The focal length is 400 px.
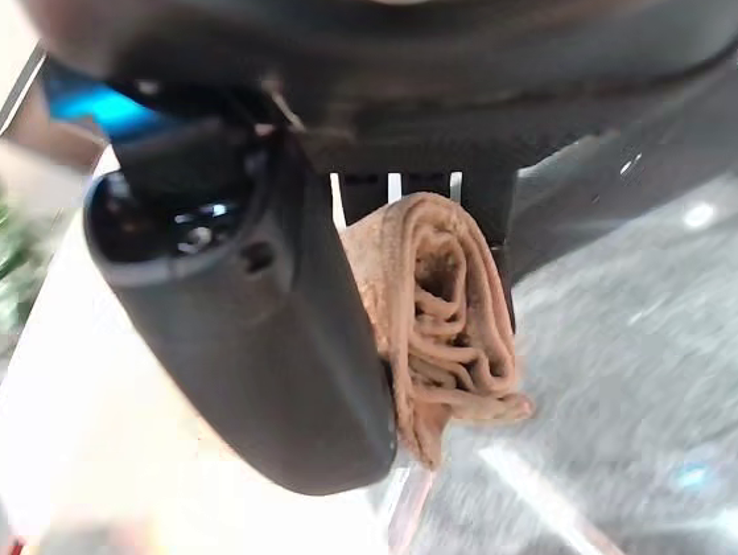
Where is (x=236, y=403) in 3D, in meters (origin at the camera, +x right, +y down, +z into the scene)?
(-0.020, 0.019, 0.062)

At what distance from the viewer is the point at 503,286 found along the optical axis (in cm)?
10.8

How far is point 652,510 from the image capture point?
12.0cm

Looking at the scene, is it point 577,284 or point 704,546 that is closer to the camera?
point 704,546

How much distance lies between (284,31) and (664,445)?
156 mm

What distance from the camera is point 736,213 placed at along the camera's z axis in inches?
5.25

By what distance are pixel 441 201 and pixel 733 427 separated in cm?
11.5

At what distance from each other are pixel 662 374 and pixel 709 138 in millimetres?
94

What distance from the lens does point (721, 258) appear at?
0.131m

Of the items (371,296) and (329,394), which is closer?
(329,394)

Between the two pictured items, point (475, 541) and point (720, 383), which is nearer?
point (720, 383)

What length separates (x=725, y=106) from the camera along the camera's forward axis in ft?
0.475

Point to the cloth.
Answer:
(448, 324)

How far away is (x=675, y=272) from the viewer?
0.139m

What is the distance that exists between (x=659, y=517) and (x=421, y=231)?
0.391 feet

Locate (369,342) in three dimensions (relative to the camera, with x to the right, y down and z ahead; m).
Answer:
(0.000, 0.012, 0.070)

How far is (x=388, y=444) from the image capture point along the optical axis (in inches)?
3.03

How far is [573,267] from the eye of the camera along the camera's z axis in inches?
6.47
